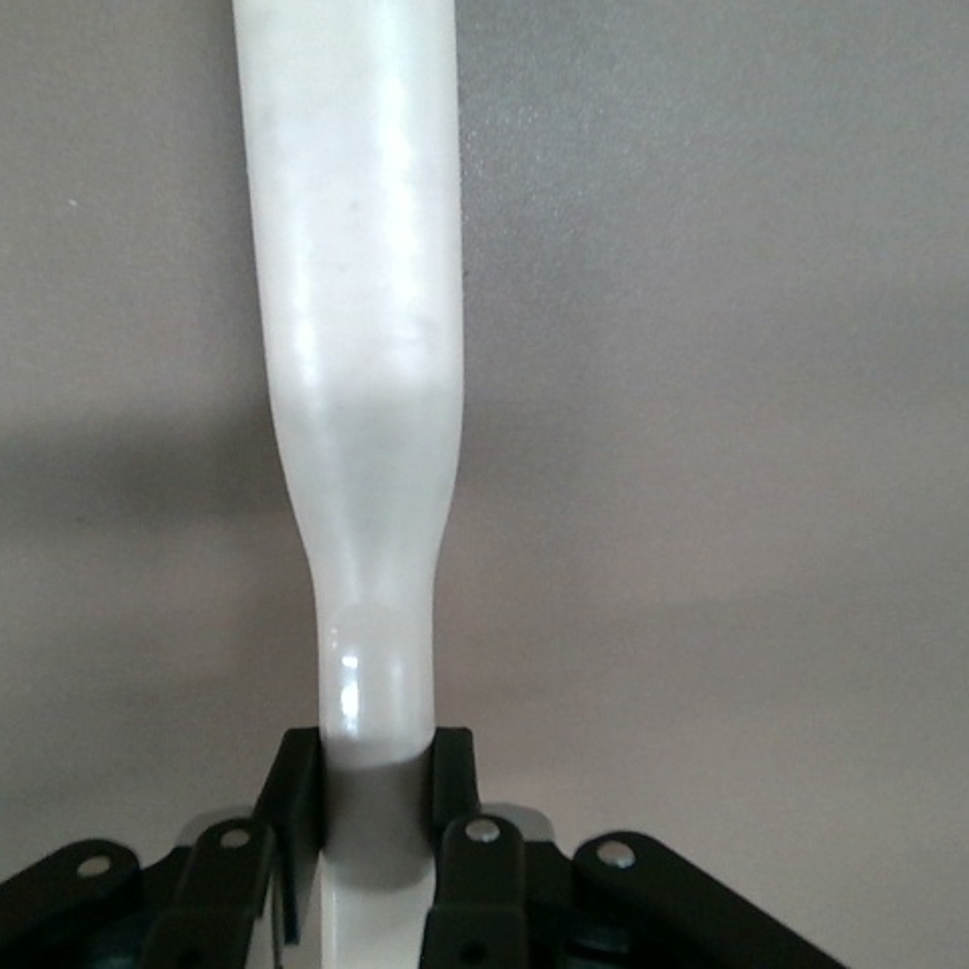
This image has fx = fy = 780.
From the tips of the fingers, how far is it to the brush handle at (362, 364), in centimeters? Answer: About 8.5 centimeters straight-line.
